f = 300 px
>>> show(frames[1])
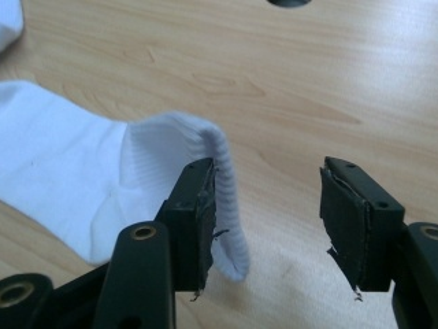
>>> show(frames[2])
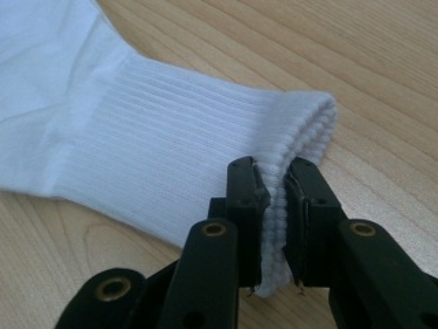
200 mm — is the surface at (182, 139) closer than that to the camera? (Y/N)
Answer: Y
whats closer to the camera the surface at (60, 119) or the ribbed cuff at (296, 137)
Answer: the ribbed cuff at (296, 137)
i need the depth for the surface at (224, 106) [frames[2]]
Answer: about 120 mm
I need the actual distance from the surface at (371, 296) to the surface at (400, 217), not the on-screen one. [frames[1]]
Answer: about 103 mm
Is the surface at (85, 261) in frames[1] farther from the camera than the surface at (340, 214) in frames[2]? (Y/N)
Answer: Y
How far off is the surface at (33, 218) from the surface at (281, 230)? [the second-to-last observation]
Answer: about 152 mm
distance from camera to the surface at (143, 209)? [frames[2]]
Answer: about 107 mm
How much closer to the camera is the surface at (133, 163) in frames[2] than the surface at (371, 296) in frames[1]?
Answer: 30 mm
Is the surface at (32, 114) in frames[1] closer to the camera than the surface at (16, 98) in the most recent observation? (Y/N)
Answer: N
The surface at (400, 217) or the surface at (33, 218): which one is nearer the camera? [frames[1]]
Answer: the surface at (400, 217)
